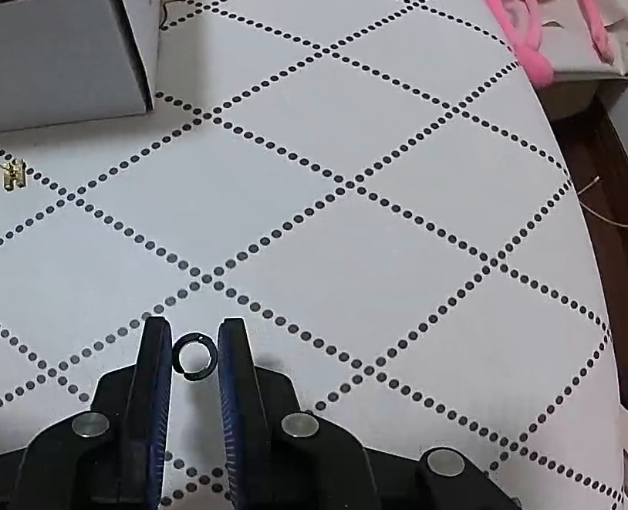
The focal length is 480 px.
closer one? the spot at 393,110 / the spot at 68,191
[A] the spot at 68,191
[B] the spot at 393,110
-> A
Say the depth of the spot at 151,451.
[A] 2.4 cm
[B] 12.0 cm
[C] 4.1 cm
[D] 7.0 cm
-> D
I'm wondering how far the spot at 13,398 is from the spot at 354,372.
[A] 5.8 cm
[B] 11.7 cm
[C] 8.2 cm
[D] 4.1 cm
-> B
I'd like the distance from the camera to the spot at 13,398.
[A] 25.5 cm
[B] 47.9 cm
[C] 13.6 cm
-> C
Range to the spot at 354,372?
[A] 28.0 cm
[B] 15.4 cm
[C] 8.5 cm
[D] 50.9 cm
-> B
